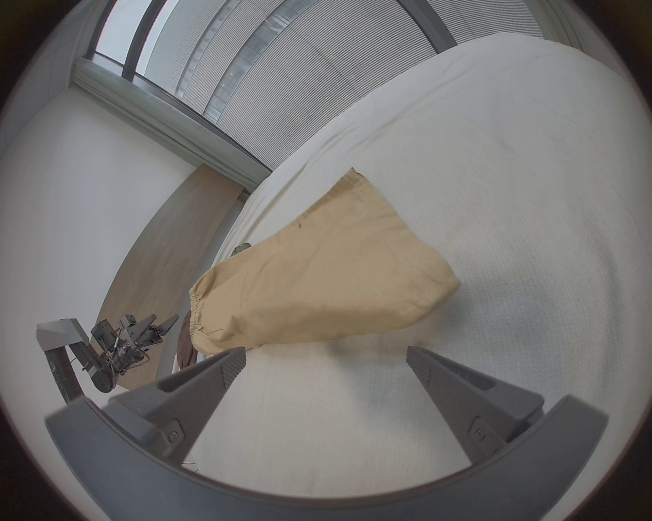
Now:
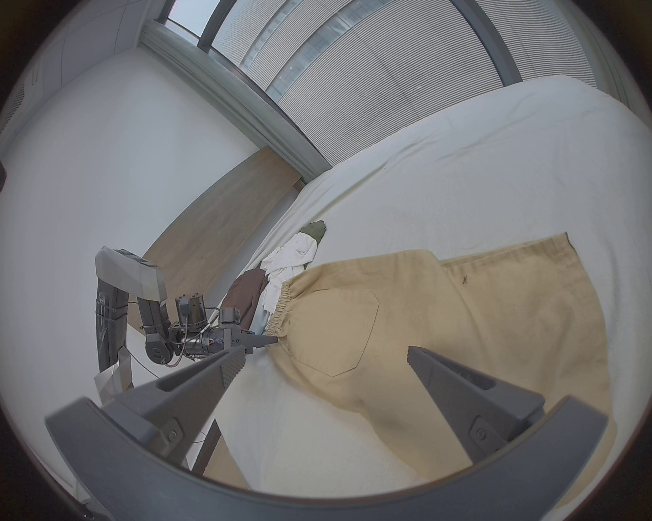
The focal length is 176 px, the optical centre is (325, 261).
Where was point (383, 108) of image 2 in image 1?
[312, 101]
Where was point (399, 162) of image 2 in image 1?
[318, 161]
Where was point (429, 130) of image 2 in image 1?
[353, 116]
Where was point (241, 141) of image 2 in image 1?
[177, 164]
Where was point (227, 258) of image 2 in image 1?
[180, 292]
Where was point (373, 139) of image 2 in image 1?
[308, 137]
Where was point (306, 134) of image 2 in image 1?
[240, 143]
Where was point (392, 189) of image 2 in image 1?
[303, 196]
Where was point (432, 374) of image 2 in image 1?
on the gripper
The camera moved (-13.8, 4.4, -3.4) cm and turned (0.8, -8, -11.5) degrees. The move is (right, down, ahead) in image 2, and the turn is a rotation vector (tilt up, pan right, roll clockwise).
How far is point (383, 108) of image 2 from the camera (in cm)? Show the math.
Same point in image 1: (312, 101)
Lens distortion: too large to triangulate
Estimated depth ≈ 84.3 cm
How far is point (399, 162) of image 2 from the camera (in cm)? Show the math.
Same point in image 1: (318, 161)
Lens distortion: too large to triangulate
Estimated depth ≈ 49.8 cm
